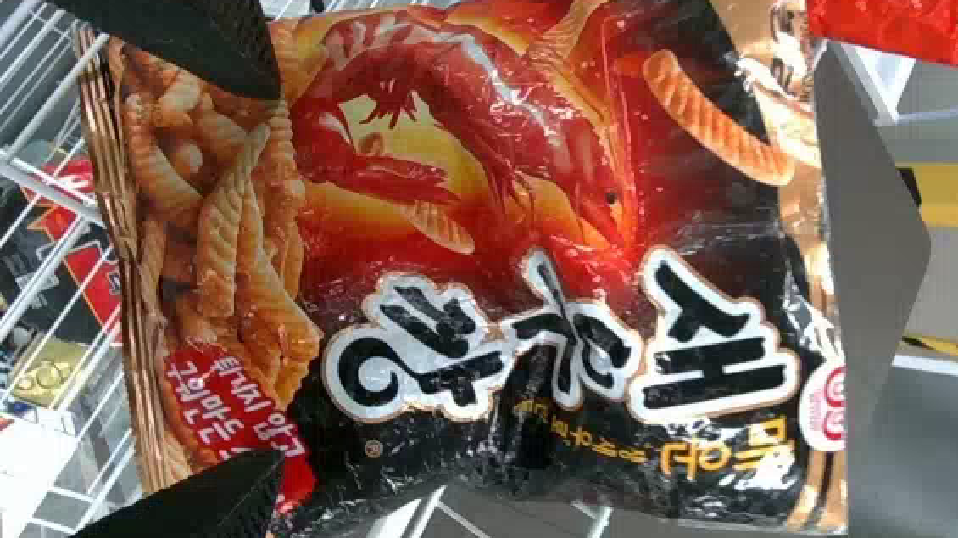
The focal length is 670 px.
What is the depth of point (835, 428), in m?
0.171
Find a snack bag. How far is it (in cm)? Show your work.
Pixel: (511, 250)
Edge pixels: (126, 303), (824, 225)
Size in pixels = √((824 - 126)² + (303 - 225)²) = 702 px
True size ≈ 18.2 cm
Depth = focal length × true size / size in pixels = 670 × 18.2 / 702 = 17.4 cm
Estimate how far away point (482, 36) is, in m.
0.169
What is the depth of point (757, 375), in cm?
16.5
